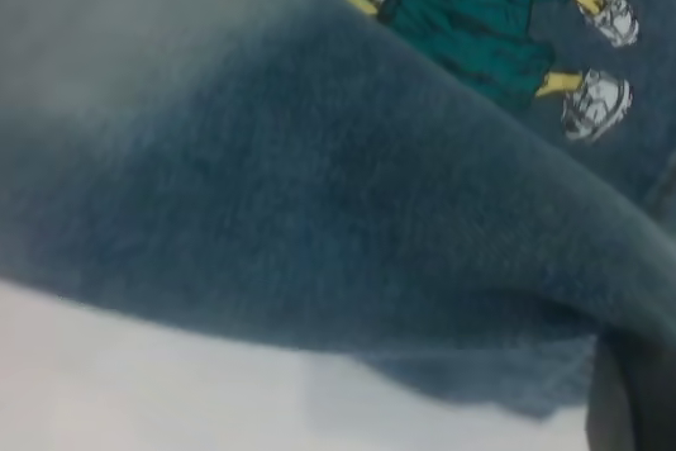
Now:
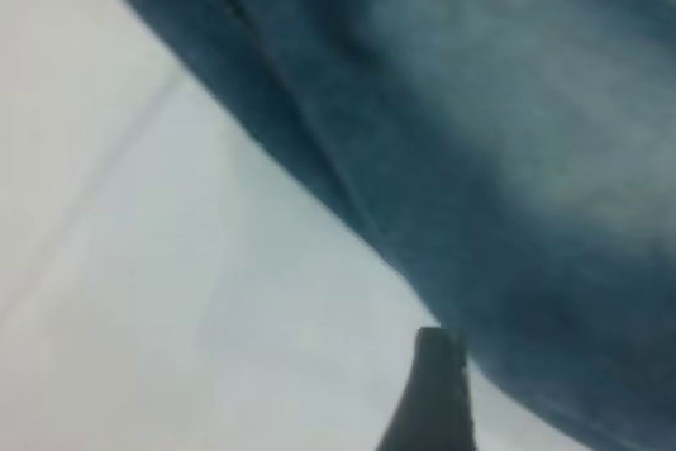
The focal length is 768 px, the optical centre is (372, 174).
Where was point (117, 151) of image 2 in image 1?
out of view
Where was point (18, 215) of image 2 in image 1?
out of view
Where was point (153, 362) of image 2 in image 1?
out of view
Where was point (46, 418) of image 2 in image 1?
out of view
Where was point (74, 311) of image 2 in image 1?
out of view
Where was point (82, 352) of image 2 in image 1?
out of view
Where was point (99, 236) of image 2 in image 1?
out of view
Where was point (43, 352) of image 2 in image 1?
out of view
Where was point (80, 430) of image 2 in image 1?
out of view
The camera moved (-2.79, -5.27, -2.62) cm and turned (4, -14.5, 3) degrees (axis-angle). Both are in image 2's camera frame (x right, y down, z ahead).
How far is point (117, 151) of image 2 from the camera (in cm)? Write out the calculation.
Match in image 1: out of view, so can't triangulate
Estimated depth ≈ 35.3 cm
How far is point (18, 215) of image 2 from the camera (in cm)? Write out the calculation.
Match in image 1: out of view, so can't triangulate
Estimated depth ≈ 36.0 cm
